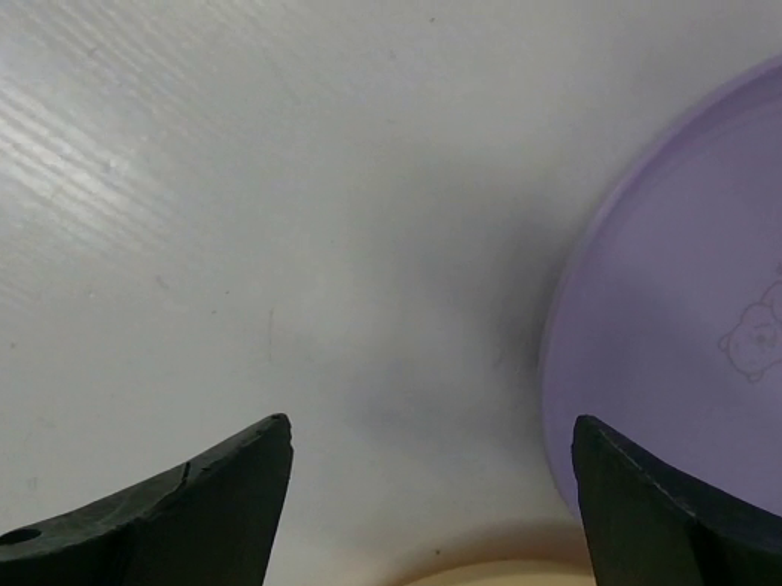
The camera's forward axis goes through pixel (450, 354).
> If the gripper had to move its fingertip point to the cartoon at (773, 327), what x, y, z displacement in meters along the camera axes (x right, y down, z forward) would that be?
(0.127, -0.029, 0.069)
